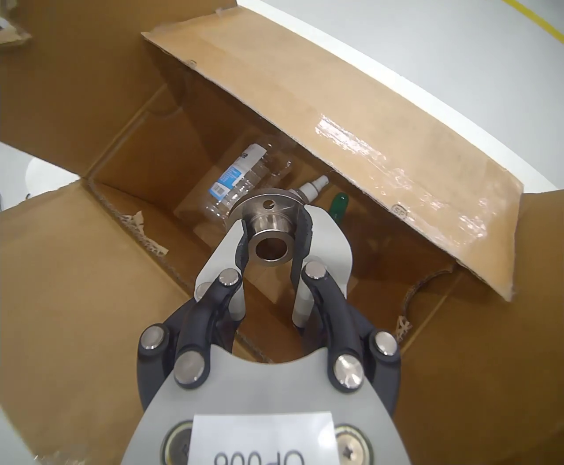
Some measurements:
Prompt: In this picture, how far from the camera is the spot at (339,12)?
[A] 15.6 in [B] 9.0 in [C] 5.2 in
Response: A

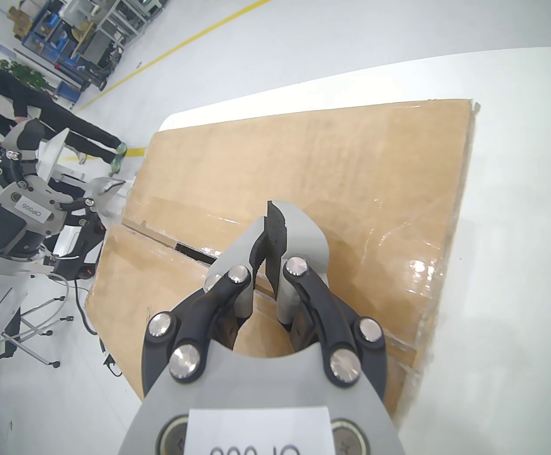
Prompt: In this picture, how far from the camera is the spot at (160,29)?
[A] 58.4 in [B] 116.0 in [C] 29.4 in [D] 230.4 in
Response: B

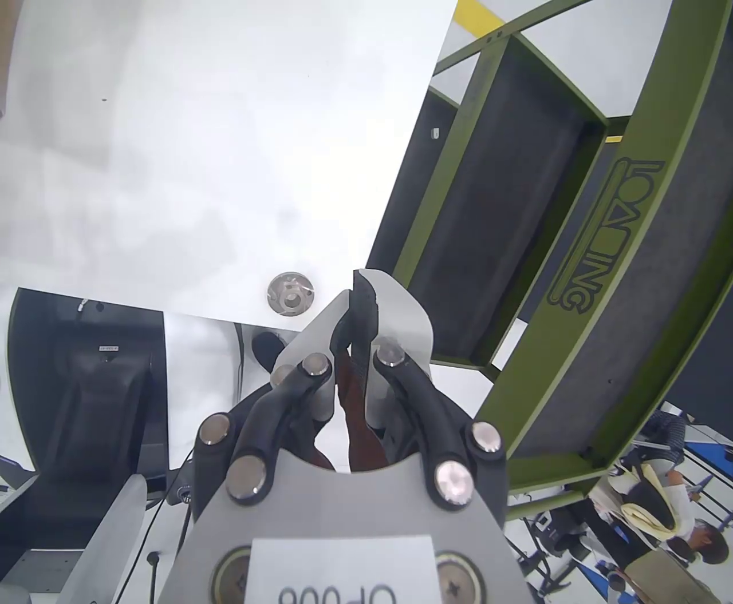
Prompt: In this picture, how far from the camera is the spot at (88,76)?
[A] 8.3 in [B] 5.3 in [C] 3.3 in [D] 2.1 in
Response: A

